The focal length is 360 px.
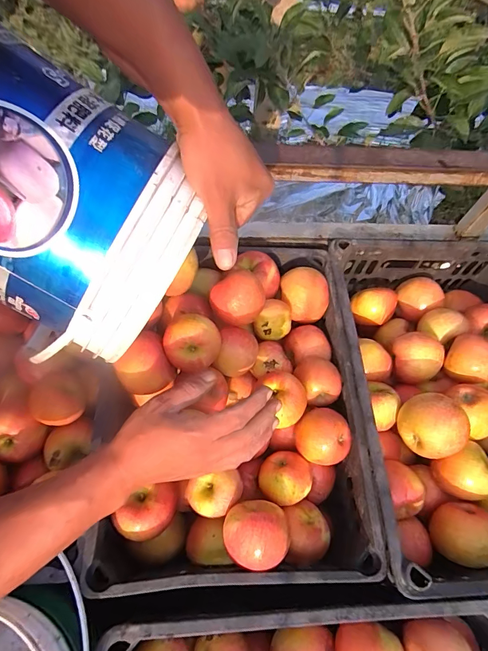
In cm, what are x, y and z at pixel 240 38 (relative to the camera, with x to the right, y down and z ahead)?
(-1.3, -76.0, 105.4)

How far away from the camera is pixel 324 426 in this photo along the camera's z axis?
1.507 ft

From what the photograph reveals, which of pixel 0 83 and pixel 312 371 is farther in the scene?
pixel 312 371

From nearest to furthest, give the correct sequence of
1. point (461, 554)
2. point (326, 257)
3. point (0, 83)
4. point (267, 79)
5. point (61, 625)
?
point (0, 83)
point (61, 625)
point (461, 554)
point (326, 257)
point (267, 79)

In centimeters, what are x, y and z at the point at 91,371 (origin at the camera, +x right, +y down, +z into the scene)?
(-23.8, 7.7, 55.3)

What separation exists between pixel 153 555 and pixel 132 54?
1.861 ft

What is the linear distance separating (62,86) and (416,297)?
602 mm

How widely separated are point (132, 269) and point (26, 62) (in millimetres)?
190

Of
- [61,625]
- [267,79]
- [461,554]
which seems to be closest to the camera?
[61,625]

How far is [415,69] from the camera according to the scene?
75.6 centimetres

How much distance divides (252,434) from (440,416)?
0.278 metres

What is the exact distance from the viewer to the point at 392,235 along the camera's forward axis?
0.683 m

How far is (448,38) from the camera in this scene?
2.309 feet

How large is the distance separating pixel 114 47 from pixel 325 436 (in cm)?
44.5

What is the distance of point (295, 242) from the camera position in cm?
65.6

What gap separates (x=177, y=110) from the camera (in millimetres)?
322

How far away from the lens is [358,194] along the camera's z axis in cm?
193.2

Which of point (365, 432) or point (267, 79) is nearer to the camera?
point (365, 432)

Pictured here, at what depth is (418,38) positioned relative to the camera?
2.340 feet

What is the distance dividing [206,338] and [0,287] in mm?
219

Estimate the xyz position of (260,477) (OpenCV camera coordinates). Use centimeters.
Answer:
(2.1, 20.8, 46.9)

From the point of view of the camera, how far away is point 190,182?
0.343m

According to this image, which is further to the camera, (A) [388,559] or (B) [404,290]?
(B) [404,290]
